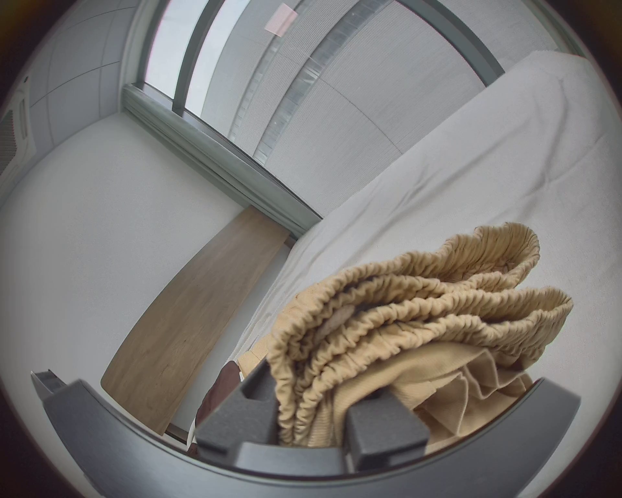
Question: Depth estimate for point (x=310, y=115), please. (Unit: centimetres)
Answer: Somewhere near 79.2 cm.

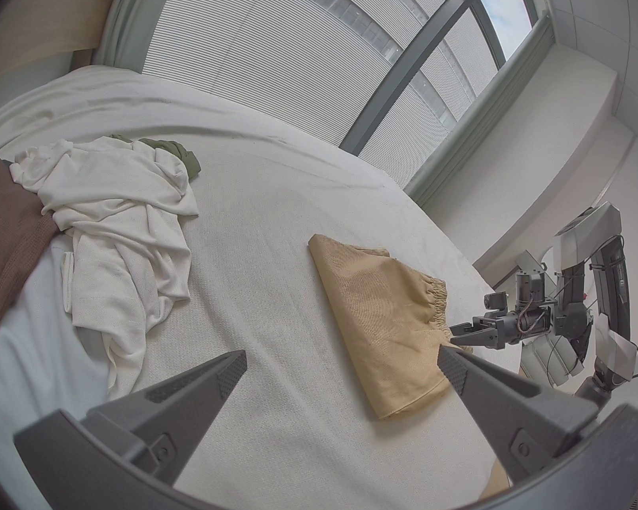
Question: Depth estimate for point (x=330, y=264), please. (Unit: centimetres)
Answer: Somewhere near 27.9 cm.

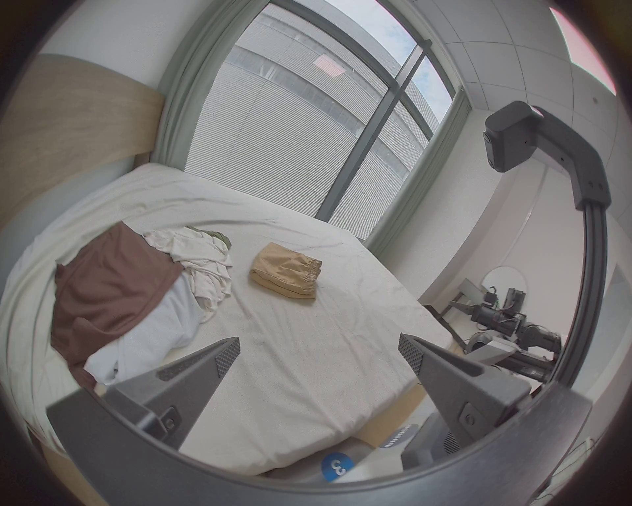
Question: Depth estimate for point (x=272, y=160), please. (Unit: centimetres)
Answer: Somewhere near 130.3 cm.

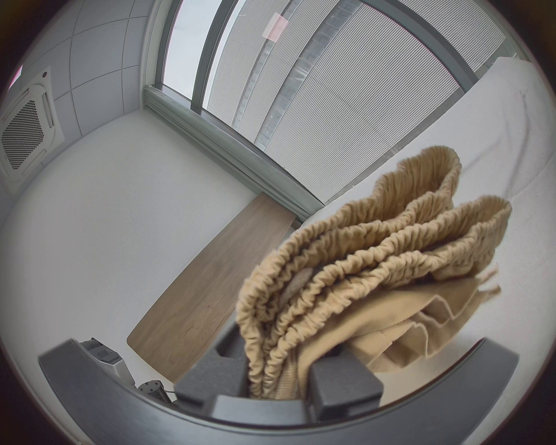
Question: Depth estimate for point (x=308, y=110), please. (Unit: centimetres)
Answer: Somewhere near 84.6 cm.

